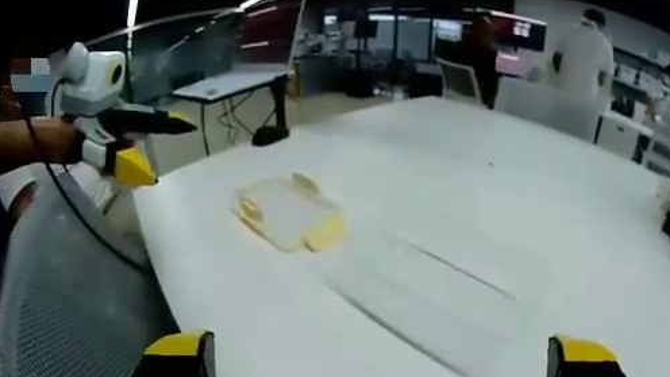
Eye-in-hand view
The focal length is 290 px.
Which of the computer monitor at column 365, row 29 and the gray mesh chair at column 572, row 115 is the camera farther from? the computer monitor
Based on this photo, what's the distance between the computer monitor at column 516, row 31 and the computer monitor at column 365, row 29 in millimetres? 2722 millimeters
